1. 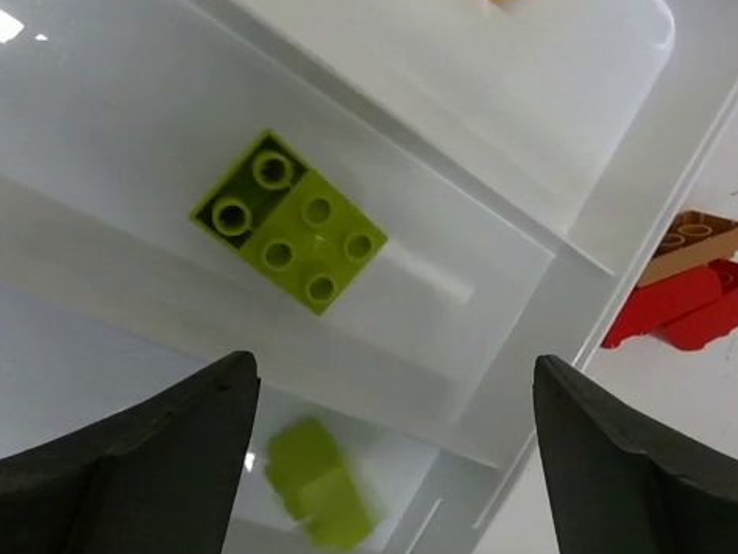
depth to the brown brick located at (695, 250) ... 0.23m
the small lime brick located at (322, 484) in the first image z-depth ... 0.20m
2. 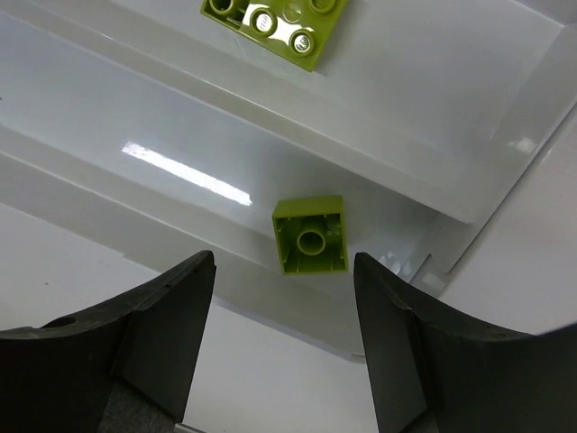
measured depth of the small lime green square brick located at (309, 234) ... 0.17m
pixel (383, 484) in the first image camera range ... 0.24m
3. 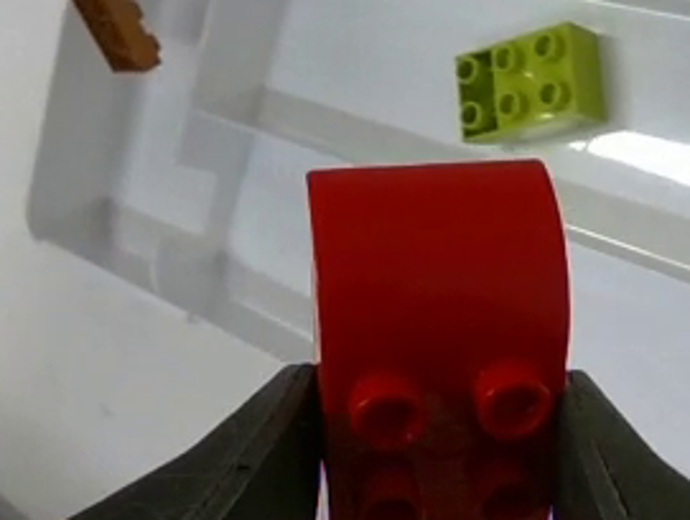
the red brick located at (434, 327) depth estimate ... 0.12m
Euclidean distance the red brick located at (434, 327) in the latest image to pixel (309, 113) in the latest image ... 0.31m
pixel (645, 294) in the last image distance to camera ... 0.32m
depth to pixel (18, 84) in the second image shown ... 0.17m
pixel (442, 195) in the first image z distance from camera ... 0.21m
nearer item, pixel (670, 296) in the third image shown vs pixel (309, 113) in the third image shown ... pixel (670, 296) in the third image shown
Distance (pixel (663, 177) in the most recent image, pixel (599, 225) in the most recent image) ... 0.03m
